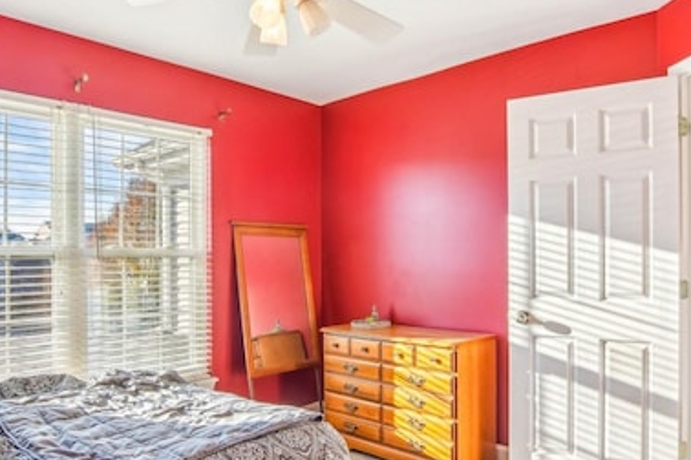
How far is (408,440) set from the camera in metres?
3.10

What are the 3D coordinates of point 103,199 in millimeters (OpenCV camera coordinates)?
(-1383, -165, 3060)

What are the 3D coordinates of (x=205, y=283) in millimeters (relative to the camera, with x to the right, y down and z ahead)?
(-918, 360, 3491)

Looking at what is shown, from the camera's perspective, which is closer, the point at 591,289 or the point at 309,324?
the point at 591,289

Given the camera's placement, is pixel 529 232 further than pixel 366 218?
No

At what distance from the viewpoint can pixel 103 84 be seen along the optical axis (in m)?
3.09

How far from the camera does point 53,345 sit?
282 cm

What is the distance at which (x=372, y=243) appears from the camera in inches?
157

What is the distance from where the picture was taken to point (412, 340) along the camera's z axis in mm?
3109

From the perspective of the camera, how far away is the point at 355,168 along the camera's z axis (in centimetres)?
413

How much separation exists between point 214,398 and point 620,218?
208 cm

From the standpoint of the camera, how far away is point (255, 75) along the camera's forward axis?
12.1 feet

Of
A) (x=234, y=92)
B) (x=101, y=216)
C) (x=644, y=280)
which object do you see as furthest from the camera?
(x=234, y=92)

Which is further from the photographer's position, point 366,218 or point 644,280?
point 366,218

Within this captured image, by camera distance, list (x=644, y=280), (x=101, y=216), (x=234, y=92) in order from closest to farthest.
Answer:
1. (x=644, y=280)
2. (x=101, y=216)
3. (x=234, y=92)

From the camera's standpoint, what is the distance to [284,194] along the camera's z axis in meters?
4.05

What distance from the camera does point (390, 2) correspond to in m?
2.67

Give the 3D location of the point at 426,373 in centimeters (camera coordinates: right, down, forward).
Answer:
(46, 83, 303)

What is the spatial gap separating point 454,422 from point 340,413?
2.76 ft

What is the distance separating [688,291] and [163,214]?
113 inches

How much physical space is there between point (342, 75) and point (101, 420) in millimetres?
2661

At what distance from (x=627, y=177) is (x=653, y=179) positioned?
4.3 inches

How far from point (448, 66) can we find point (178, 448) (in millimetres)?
2866
